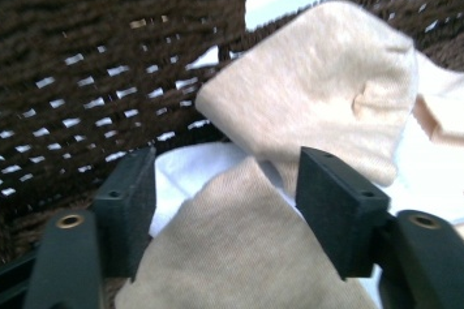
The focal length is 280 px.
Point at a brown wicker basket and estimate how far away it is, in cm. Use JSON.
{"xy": [61, 80], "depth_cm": 11.2}
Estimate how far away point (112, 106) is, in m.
0.130
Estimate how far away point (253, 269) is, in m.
0.104
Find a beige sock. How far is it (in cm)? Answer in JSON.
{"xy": [318, 90], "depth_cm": 13.8}
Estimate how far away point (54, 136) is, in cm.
13.0
